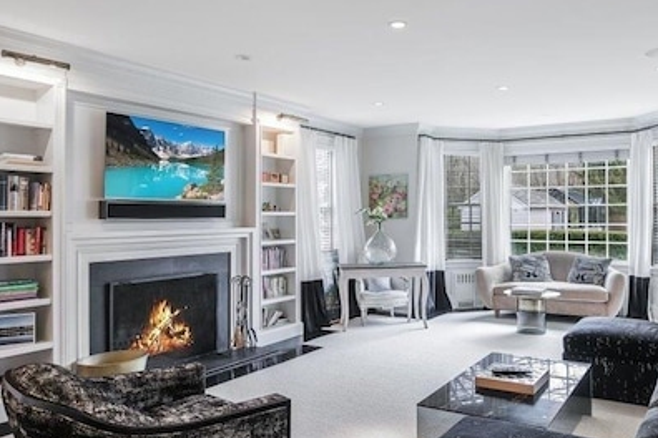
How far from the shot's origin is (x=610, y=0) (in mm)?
2934

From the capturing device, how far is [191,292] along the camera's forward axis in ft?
17.1

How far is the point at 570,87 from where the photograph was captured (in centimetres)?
502

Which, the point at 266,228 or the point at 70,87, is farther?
the point at 266,228

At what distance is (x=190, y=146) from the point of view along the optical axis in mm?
5181

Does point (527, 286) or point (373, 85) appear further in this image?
point (527, 286)

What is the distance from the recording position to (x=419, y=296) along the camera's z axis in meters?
7.01

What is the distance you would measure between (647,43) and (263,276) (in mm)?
4066

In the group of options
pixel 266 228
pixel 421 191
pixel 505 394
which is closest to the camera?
pixel 505 394

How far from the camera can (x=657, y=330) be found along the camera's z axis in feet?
12.7

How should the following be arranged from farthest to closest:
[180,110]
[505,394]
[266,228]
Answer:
[266,228] > [180,110] > [505,394]

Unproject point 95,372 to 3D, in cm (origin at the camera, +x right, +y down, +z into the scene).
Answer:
(-136, 91, 356)

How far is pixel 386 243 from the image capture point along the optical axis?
275 inches

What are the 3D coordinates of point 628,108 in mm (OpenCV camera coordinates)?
(3403, -1254, 6038)

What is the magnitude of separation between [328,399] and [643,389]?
7.33 feet

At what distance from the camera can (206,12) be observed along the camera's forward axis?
3.39m

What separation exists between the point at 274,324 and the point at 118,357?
2.41 m

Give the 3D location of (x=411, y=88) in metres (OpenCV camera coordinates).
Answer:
(0.79, -1.24, 5.27)

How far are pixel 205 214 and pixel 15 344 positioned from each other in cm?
181

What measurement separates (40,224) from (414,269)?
4.02m

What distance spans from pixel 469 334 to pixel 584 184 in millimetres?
2786

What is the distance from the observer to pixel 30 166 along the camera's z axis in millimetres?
4014
